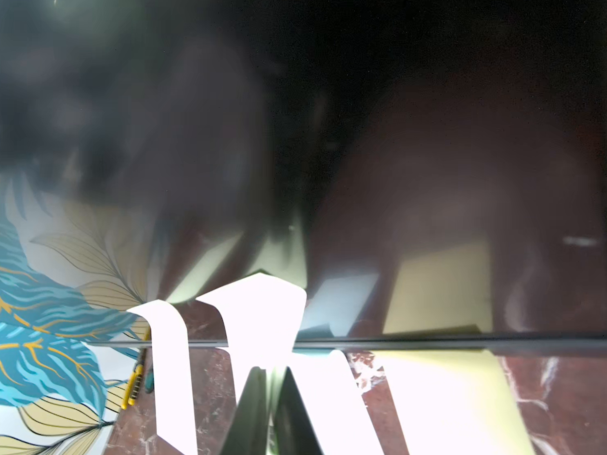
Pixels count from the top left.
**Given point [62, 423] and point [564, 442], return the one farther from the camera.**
point [62, 423]

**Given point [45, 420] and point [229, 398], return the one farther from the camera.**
point [45, 420]

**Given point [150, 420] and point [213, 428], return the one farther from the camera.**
point [150, 420]

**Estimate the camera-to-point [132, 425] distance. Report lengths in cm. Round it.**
58 centimeters

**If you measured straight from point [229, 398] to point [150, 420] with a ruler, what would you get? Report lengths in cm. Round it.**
26 centimeters

